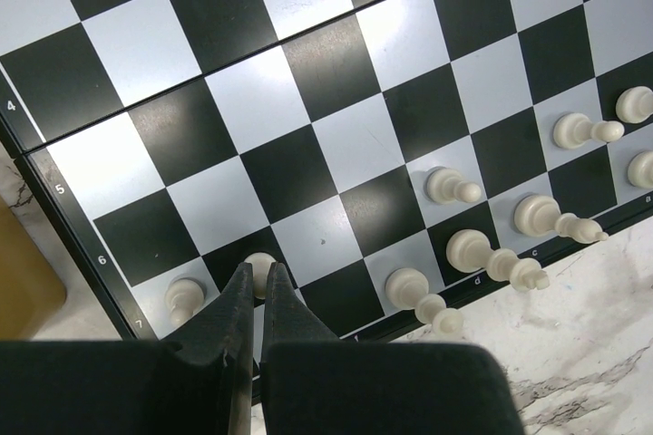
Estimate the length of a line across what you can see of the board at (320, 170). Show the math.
True size ≈ 26.4 cm
Opposite edges: (22, 170), (626, 170)
Size in pixels = 626 - 22 = 604 px
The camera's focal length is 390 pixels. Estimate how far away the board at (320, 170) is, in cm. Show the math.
Distance from the camera = focal length × true size / size in pixels = 390 × 26.4 / 604 = 17.0 cm
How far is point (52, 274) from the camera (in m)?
0.168
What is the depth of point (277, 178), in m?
0.160
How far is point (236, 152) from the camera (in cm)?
15.6
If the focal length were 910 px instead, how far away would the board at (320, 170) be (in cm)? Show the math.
Distance from the camera = focal length × true size / size in pixels = 910 × 26.4 / 604 = 39.8 cm
